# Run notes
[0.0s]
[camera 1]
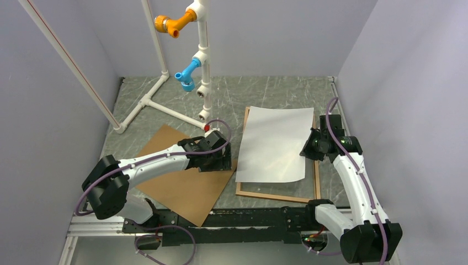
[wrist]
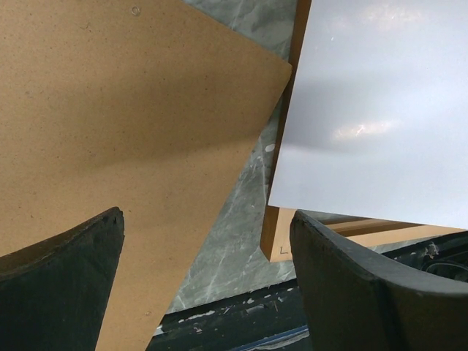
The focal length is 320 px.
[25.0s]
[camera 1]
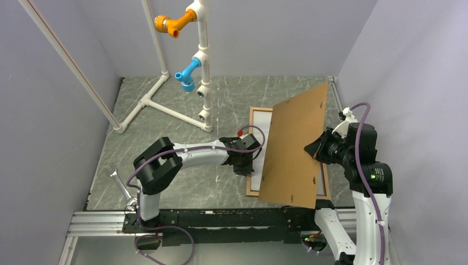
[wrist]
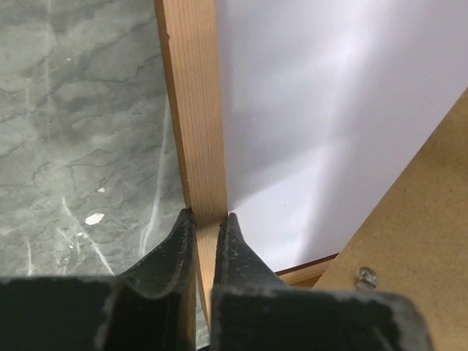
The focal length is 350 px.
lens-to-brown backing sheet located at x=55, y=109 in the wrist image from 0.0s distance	16.0 cm
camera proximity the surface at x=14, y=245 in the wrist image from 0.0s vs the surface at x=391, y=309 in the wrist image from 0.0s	the surface at x=391, y=309 in the wrist image from 0.0s
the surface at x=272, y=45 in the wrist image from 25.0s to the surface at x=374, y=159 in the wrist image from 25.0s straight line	8.7 cm
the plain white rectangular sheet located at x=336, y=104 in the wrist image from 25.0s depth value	15.1 cm
